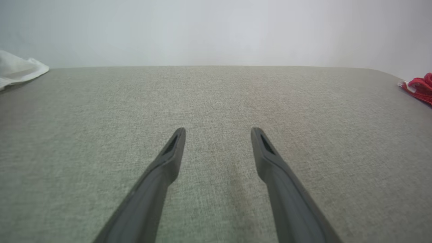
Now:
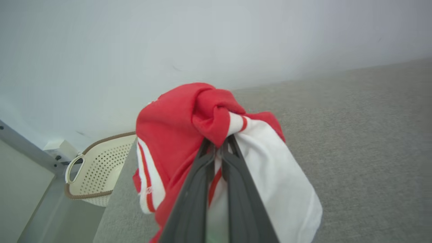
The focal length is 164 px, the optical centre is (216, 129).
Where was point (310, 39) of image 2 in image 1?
[196, 38]
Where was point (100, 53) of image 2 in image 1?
out of view
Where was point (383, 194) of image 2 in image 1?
[115, 139]
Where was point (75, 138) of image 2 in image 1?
out of view
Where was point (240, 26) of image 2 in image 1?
[122, 9]
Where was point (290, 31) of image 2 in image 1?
[175, 25]
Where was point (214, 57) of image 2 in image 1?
[97, 36]
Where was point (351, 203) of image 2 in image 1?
[77, 144]
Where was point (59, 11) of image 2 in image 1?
out of view
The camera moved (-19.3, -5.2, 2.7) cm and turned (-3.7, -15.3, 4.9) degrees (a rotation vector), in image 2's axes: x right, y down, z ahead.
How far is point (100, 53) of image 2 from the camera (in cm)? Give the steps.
In image 1: out of view, so can't triangulate
Depth ≈ 36.9 cm
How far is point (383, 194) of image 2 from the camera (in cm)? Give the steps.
In image 1: (115, 139)
Lens distortion: too large to triangulate
Depth ≈ 13.4 cm
